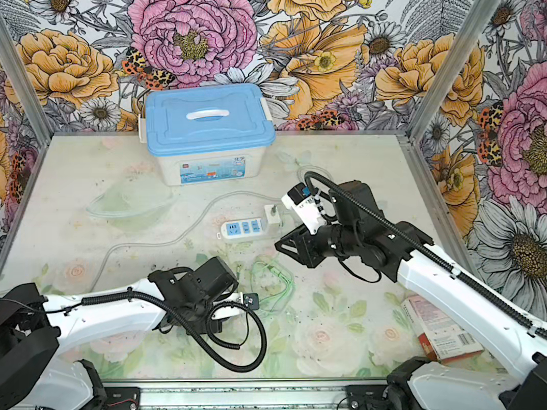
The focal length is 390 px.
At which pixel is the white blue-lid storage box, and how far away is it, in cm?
(197, 134), 99.9 cm
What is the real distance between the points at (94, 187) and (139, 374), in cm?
52.4
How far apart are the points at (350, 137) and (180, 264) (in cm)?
69.7
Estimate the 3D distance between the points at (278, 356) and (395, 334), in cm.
26.5
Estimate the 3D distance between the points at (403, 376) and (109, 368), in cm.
56.2
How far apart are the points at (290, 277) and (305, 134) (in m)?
0.538
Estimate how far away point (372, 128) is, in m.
1.279
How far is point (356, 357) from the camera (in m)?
0.820
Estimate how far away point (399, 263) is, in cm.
55.1
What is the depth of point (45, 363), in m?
0.438
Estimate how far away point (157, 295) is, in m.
0.581
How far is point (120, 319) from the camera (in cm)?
52.4
